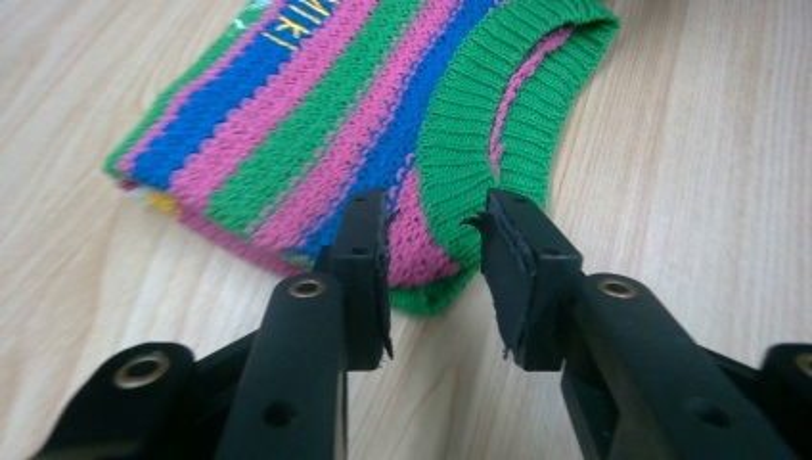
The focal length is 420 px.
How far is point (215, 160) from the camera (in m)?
0.139
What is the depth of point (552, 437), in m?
0.108
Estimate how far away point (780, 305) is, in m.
0.116
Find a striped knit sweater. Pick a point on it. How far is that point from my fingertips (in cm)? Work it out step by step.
Where the fingertips would meet: at (443, 237), depth ≈ 11.2 cm
Striped knit sweater: at (347, 96), depth ≈ 14.8 cm
Forward = object depth − fingertip depth = 14.8 − 11.2 = 3.6 cm
Right of the fingertips ≈ -3.1 cm
Down from the fingertips ≈ -4.9 cm
Total distance = √(forward² + right² + down²) = √(3.6² + (-3.1)² + (-4.9)²) = 6.8 cm
